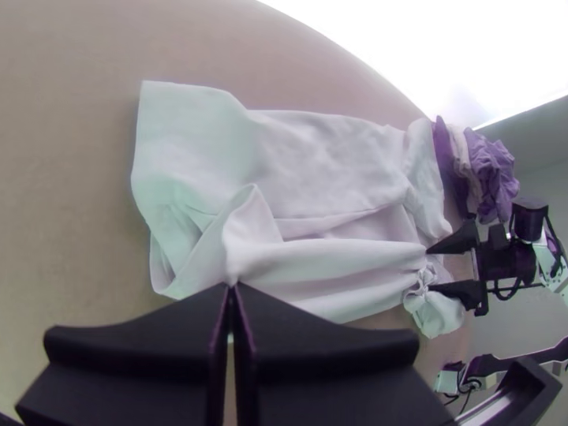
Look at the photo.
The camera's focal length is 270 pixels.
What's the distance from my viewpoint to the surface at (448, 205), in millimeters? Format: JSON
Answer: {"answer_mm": 607}
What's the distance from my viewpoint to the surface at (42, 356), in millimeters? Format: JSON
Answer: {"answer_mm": 111}
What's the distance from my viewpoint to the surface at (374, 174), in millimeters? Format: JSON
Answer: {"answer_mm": 354}
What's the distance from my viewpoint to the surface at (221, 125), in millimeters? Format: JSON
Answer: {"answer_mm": 218}
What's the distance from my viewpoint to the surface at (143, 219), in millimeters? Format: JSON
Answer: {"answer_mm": 180}
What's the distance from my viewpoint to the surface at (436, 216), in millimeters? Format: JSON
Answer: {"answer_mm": 441}
